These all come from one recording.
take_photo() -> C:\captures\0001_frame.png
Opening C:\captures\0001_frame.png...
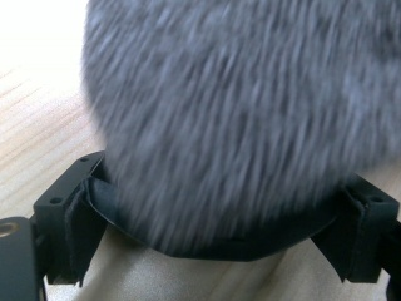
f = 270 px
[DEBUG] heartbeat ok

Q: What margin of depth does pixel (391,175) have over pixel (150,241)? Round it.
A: That's about 6 cm.
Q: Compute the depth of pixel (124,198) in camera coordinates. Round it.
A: Approximately 6 cm.
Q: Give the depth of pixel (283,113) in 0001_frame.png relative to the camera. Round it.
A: I'd estimate 7 cm.
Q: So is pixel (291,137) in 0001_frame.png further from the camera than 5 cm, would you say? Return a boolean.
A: true
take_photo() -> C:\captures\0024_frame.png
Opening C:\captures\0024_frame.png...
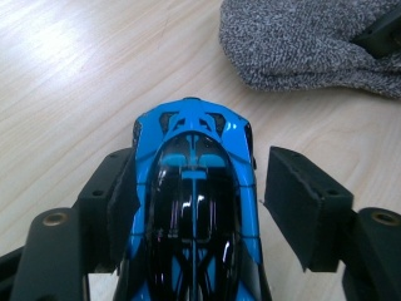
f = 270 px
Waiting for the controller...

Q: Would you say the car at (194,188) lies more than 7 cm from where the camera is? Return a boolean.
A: true
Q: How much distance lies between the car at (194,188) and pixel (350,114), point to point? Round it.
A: Somewhere around 13 cm.
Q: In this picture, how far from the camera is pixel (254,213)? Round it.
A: Depth: 13 cm.
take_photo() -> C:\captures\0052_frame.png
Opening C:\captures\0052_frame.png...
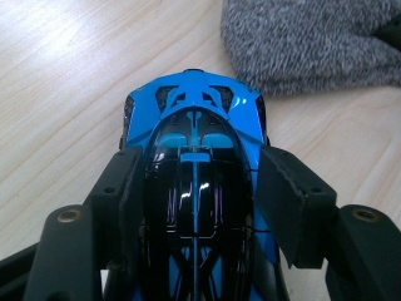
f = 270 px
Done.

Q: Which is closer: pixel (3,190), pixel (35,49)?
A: Pixel (3,190), by the look of it.
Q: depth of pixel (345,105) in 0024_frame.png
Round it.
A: Approximately 20 cm.
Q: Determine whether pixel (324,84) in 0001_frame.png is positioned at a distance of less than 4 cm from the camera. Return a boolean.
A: false
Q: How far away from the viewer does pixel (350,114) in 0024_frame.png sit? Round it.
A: That's 20 cm.
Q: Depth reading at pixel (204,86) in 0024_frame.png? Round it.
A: 20 cm.
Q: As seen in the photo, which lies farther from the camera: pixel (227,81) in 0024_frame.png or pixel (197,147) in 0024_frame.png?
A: Probably pixel (227,81) in 0024_frame.png.
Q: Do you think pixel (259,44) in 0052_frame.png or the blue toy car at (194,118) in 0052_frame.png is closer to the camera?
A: The blue toy car at (194,118) in 0052_frame.png is in front.
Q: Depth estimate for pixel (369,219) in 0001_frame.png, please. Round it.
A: The camera is 6 cm from pixel (369,219) in 0001_frame.png.
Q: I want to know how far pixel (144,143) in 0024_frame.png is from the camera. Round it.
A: The camera is 14 cm from pixel (144,143) in 0024_frame.png.
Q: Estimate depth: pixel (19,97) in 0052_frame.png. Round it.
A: About 16 cm from the camera.
